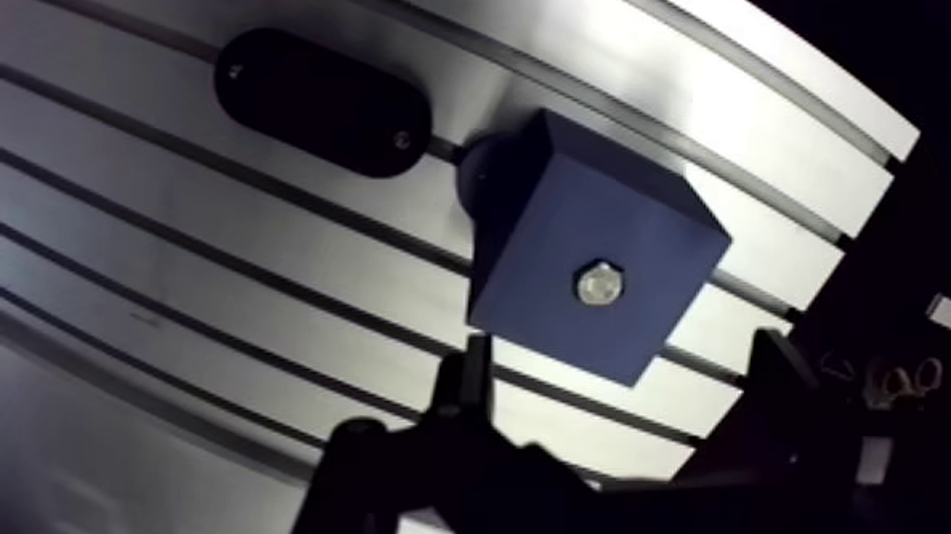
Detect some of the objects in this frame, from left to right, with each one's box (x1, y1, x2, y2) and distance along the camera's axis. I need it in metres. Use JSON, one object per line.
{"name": "black oval plate", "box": [215, 29, 431, 178], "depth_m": 0.250}
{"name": "blue box", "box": [468, 111, 731, 385], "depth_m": 0.207}

